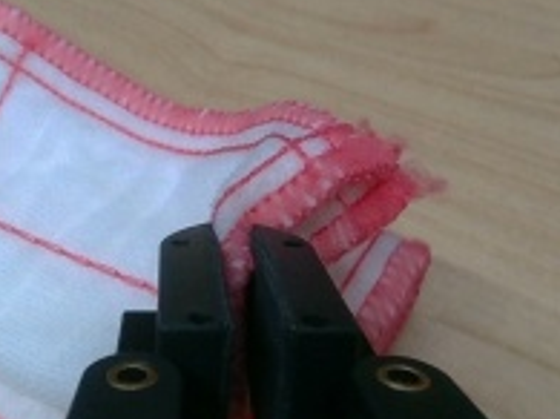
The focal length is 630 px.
The spot at column 504, row 414 closer than the spot at column 262, row 50?
Answer:
Yes
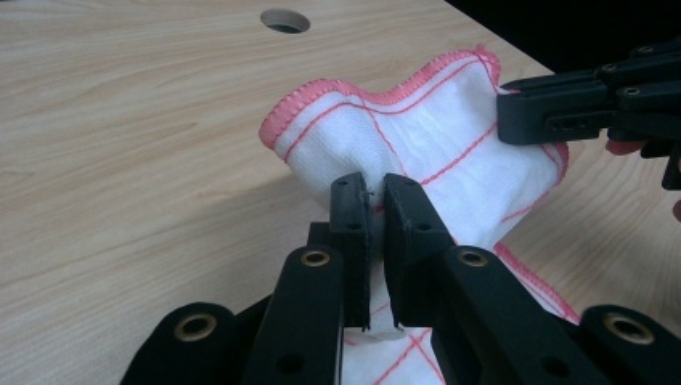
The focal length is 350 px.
The spot at column 230, row 202 closer than the spot at column 607, row 172?
Answer:
Yes
